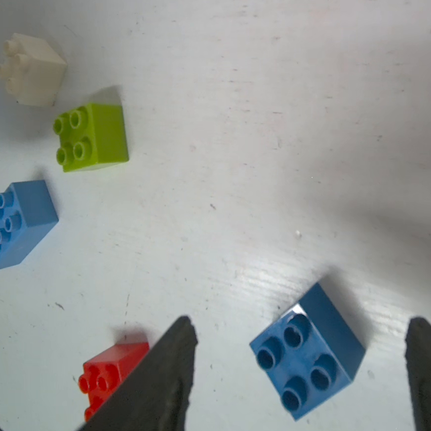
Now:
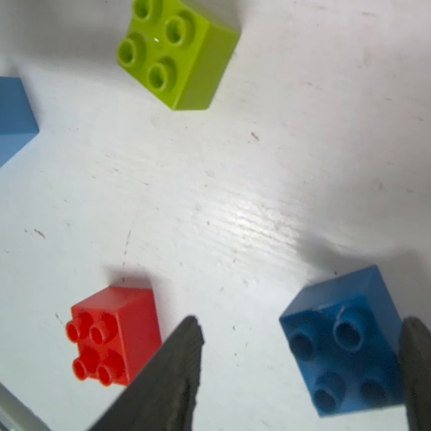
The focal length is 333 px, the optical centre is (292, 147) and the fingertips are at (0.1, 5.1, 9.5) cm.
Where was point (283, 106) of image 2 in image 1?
[229, 182]
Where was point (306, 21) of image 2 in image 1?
[238, 121]
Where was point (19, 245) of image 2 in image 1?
[43, 318]
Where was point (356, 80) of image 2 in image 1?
[274, 158]
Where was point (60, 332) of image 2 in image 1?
[75, 389]
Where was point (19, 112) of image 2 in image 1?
[43, 207]
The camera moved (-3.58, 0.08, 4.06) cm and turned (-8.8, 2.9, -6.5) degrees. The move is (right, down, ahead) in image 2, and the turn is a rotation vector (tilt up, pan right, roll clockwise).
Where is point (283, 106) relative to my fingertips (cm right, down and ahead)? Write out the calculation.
Same point in image 1: (229, 182)
Lens distortion: small
Corrected for the turn = (229, 182) rotated by (8.8, -2.9, 6.5) degrees = (211, 123)
Parallax in x = 211 − 283 = -72 px
Pixels from centre = 211 − 292 = -81 px
Depth = (focal length × move right − pixels from centre × move ahead) ÷ parallax = (333 × (-3.58) − (-81) × 4.06) ÷ (-72) = (-1192.14 − (-328.86)) ÷ (-72) = -863.28 ÷ (-72) = 12.0 cm
Right of the camera = (x − centre x) × depth ÷ focal length = (283 − 292) × 12.0 ÷ 333 = -0.3 cm
Down from the camera = (y − centre y) × depth ÷ focal length = (106 − 147) × 12.0 ÷ 333 = -1.5 cm
Offset = (right, down, depth) − fingertips = (-0.3, -1.5, 12.0) − (0.1, 5.1, 9.5) = (-0.4, -6.6, 2.5) cm
Between the fingers? no
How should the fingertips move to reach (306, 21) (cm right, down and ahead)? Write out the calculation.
Same point in image 1: (238, 121)
Lens distortion: small
Corrected for the turn = (238, 121) rotated by (8.8, -2.9, 6.5) degrees = (225, 61)
Parallax in x = 225 − 306 = -81 px
Pixels from centre = 225 − 292 = -67 px
Depth = (focal length × move right − pixels from centre × move ahead) ÷ parallax = (333 × (-3.58) − (-67) × 4.06) ÷ (-81) = (-1192.14 − (-272.02)) ÷ (-81) = -920.12 ÷ (-81) = 11.4 cm
Right of the camera ≈ 0.5 cm
Down from the camera ≈ -4.0 cm
Offset = (right, down, depth) − fingertips = (0.5, -4.0, 11.4) − (0.1, 5.1, 9.5) = (0.4, -9.1, 1.9) cm
Between the fingers? no
